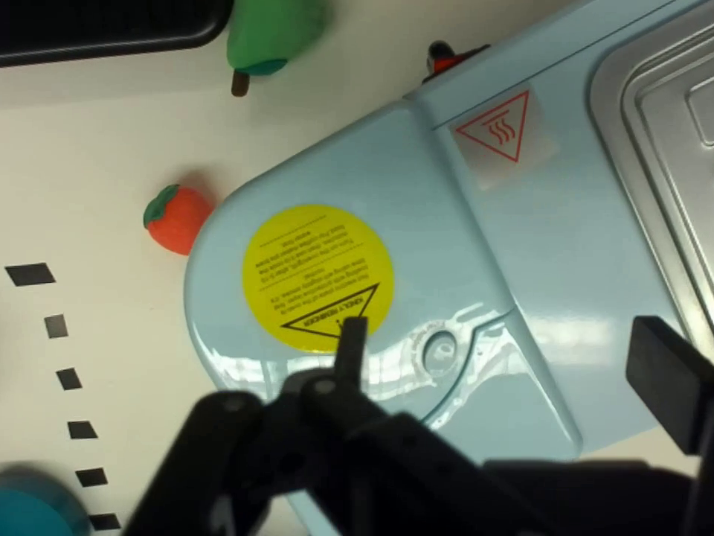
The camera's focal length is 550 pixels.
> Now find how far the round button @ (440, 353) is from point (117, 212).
The vector from point (117, 212) to the round button @ (440, 353) has a length of 0.331 m.
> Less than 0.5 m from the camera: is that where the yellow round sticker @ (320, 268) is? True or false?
True
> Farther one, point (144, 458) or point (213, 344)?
Of point (144, 458) and point (213, 344), the one farther from the camera is point (144, 458).
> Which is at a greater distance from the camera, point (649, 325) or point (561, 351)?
Given point (649, 325) and point (561, 351), the farther one from the lens is point (561, 351).
